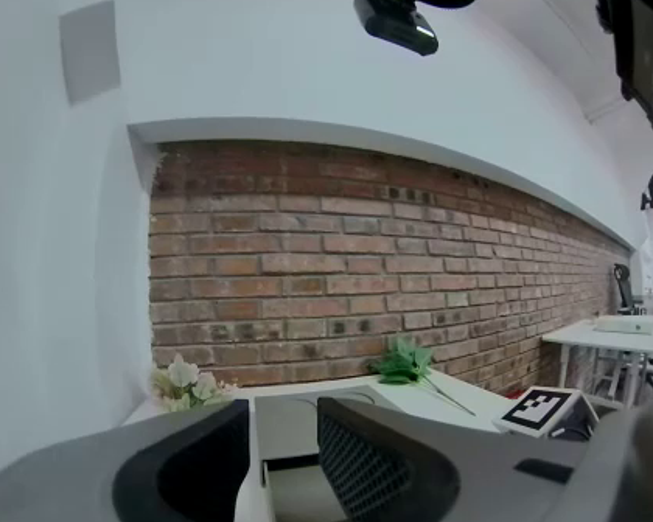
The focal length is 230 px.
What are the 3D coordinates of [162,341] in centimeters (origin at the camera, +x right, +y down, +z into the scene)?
(-41.8, 20.4, 48.6)

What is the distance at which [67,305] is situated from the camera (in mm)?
261

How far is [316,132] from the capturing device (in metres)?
0.60

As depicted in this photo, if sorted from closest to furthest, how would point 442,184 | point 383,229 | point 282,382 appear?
point 282,382 → point 383,229 → point 442,184

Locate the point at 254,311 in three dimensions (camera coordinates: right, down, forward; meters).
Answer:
(-0.187, 0.132, 0.578)

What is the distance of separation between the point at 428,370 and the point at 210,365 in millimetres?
620

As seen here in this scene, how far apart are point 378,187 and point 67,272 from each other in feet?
2.77

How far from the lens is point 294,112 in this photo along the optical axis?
0.53 m

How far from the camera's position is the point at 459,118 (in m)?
0.74

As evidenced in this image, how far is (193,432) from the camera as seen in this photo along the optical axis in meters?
0.05

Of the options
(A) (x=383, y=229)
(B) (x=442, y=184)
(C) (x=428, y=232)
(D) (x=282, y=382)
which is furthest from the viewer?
(B) (x=442, y=184)

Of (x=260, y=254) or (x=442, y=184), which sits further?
(x=442, y=184)

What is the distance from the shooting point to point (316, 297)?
2.100 ft

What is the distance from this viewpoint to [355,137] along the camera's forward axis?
2.088ft

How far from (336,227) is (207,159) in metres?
0.43

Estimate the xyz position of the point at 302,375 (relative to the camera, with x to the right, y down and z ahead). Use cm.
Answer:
(-5.9, 31.3, 59.2)

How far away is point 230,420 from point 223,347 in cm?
54.4

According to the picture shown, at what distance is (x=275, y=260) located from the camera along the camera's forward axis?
0.62m

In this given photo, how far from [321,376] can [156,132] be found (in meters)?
0.80

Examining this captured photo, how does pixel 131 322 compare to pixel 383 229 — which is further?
pixel 383 229

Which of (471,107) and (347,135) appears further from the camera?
(471,107)

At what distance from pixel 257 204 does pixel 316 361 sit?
0.47m

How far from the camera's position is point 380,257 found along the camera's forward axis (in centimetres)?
72.4
